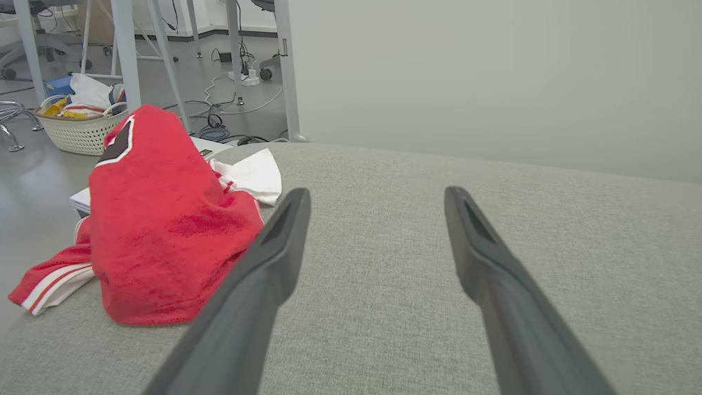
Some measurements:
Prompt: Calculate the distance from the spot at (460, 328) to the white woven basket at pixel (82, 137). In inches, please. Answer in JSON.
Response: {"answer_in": 54.0}

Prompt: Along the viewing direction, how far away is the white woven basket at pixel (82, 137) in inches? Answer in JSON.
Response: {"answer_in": 45.3}

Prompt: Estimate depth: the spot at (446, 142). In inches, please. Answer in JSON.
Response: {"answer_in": 27.5}

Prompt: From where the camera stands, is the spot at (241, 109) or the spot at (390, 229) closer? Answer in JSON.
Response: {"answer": "spot at (390, 229)"}

